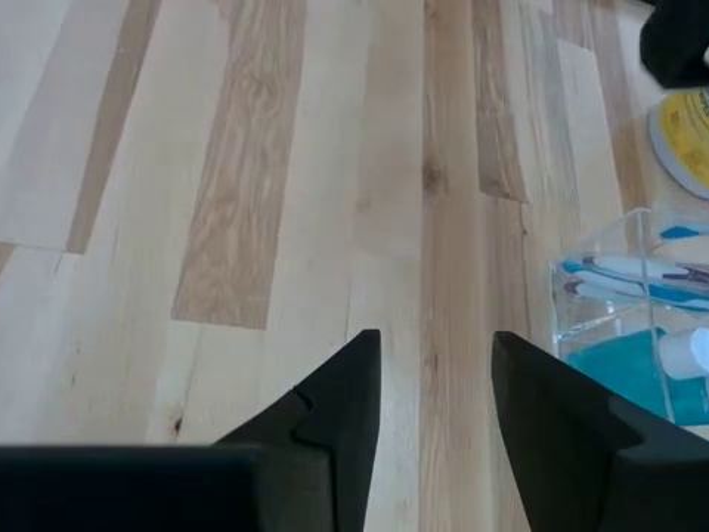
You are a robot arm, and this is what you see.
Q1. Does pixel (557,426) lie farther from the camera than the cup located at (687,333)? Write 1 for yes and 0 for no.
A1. 0

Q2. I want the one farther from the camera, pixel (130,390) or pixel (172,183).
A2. pixel (172,183)

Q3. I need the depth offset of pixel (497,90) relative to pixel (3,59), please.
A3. 10.7 centimetres

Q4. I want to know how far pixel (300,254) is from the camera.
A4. 27.4 centimetres

